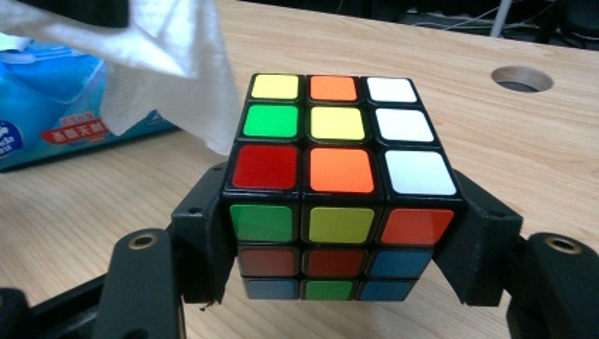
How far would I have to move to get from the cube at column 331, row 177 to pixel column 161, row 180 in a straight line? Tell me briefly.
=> ~20.0 centimeters
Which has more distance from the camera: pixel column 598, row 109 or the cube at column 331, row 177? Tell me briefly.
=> Pixel column 598, row 109 is the farther one.
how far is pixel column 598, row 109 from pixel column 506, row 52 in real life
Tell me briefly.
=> That's roughly 11.0 centimeters.
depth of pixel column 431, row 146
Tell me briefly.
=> Depth: 7.1 centimeters.
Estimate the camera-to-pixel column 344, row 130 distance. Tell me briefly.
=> I'd say 7.3 centimeters.
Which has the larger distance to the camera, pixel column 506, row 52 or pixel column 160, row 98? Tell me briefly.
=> Pixel column 506, row 52 is farther.
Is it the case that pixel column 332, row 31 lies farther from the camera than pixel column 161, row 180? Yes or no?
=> yes
